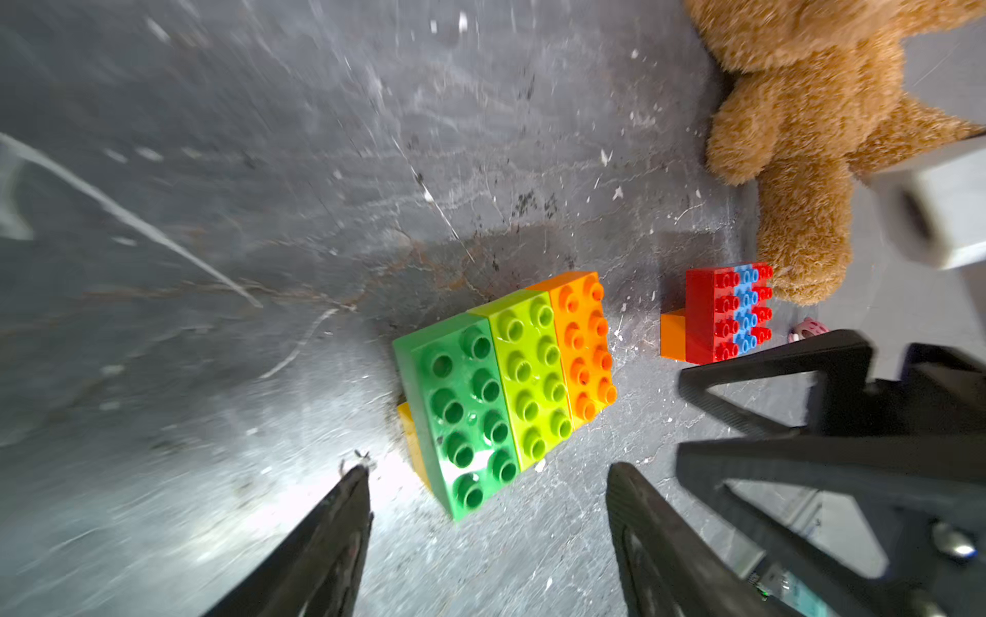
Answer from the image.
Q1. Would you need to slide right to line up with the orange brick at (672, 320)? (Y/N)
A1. Y.

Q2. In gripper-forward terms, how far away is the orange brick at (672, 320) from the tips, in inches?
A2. 6.3

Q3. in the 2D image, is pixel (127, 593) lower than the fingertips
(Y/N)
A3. Y.

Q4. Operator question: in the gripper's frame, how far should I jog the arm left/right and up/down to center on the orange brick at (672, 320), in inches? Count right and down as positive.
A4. [5.4, 1.8]

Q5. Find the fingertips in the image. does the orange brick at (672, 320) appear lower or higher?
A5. Higher.

